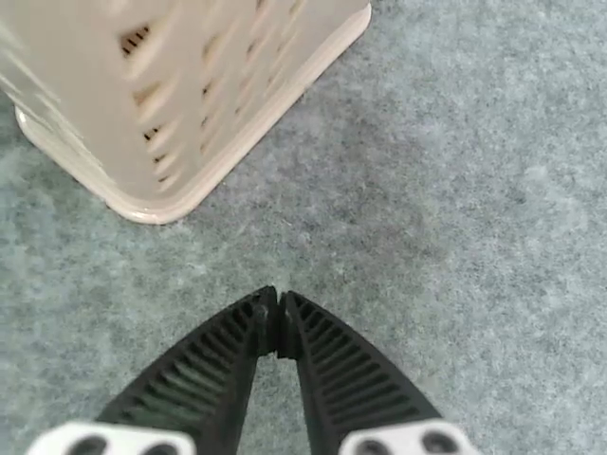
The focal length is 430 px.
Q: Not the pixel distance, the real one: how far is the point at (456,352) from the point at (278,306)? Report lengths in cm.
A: ~7.8 cm
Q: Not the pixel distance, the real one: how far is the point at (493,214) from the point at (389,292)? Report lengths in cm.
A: ~6.0 cm
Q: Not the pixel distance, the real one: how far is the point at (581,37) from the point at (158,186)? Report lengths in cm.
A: ~22.6 cm
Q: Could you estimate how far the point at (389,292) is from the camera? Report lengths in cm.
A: ~16.3 cm
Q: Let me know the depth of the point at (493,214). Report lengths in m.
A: ~0.183 m
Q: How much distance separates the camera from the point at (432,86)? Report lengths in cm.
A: ~19.1 cm
